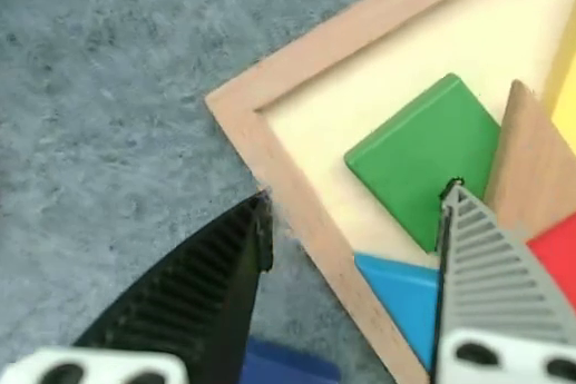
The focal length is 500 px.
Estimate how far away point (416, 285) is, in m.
0.136
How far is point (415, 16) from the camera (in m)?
0.121
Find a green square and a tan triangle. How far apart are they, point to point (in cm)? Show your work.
Green square: pixel (440, 139), depth ≈ 12.6 cm
Tan triangle: pixel (539, 186), depth ≈ 11.9 cm
Offset across the image ≈ 2.4 cm
Depth offset = 12.6 − 11.9 = 0.7 cm
Total distance = √(offset across the image² + depth offset²) = √(2.4² + 0.7²) = 2.5 cm
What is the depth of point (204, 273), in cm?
9.9
